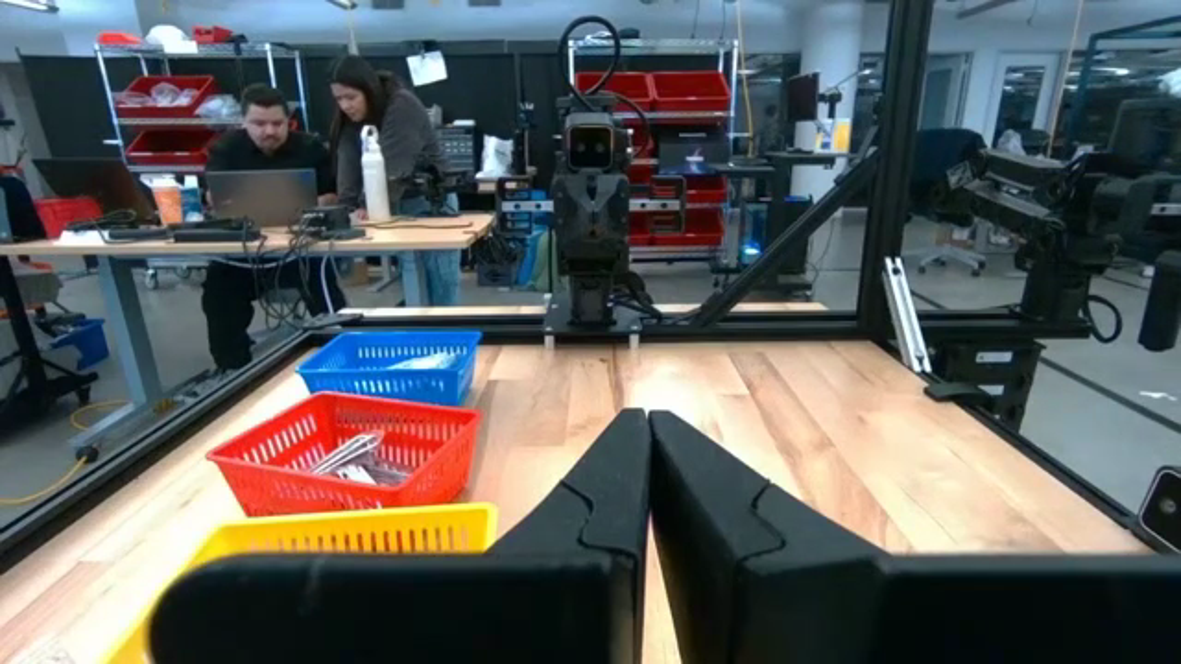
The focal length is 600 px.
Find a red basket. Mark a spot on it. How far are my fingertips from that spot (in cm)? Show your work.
Where the fingertips would meet: at (650, 443), depth: about 11.0 cm
Red basket: at (292, 450), depth: about 45.3 cm
Forward = object depth - fingertip depth = 45.3 - 11.0 = 34.3 cm
Right of the fingertips: about -24.1 cm
Down from the fingertips: about 6.7 cm
Straight-line distance = sqrt(forward^2 + right^2 + down^2) = sqrt(34.3^2 + (-24.1)^2 + 6.7^2) = 42.5 cm
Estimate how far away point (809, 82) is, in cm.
370.2
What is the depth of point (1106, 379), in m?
2.609
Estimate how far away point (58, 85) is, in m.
3.714
